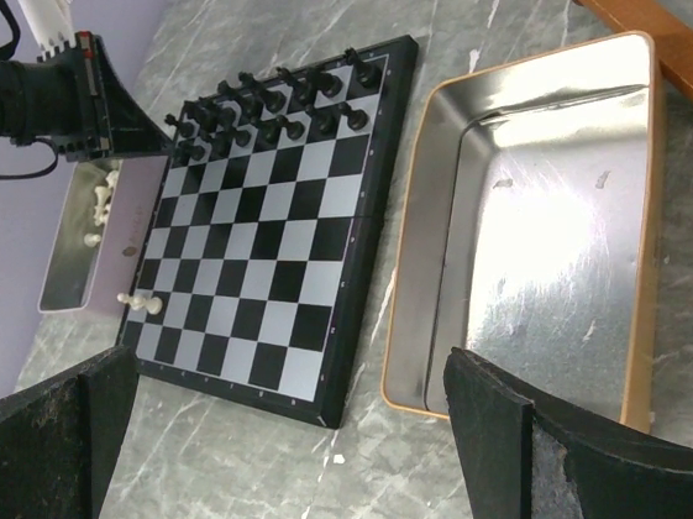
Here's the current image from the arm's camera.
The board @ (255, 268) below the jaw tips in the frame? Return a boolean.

False.

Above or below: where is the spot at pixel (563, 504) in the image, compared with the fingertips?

In the image, the spot at pixel (563, 504) is below the fingertips.

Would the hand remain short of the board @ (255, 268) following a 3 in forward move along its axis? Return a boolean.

True

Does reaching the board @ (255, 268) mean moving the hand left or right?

Left, that's it.

